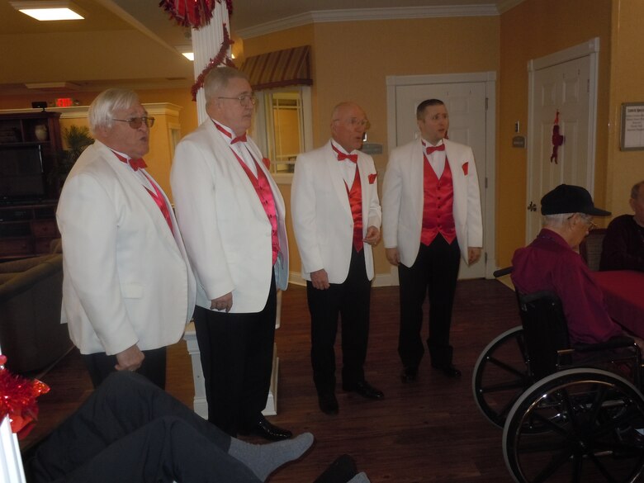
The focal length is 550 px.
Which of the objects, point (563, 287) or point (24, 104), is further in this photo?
point (24, 104)

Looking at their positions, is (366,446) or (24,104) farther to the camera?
(24,104)

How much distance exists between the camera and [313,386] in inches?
125

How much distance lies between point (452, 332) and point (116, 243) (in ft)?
9.20

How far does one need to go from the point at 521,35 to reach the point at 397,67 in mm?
1108

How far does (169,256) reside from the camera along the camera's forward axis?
186 cm

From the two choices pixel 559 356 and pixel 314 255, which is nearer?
pixel 559 356

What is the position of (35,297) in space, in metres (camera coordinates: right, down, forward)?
(-1.83, 0.36, 3.49)

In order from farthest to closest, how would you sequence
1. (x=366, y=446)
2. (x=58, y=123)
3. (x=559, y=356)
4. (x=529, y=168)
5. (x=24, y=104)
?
(x=24, y=104), (x=58, y=123), (x=529, y=168), (x=366, y=446), (x=559, y=356)

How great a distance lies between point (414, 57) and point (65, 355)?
12.8 feet

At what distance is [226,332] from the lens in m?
2.20

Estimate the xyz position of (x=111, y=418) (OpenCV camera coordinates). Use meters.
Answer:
(-0.62, 0.52, 1.61)

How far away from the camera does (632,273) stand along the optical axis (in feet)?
9.43

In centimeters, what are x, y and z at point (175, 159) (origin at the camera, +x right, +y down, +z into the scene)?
(-56, -31, 208)

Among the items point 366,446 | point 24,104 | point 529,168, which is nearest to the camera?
point 366,446

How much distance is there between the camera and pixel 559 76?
410 cm

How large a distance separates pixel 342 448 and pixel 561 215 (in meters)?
1.40

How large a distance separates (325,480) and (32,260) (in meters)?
3.19

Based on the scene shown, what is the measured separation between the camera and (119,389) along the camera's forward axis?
164 cm

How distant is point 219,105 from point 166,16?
330cm

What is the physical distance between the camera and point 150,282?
1.83 m

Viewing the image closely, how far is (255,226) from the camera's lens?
7.00 ft

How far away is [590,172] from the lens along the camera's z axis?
3709 mm
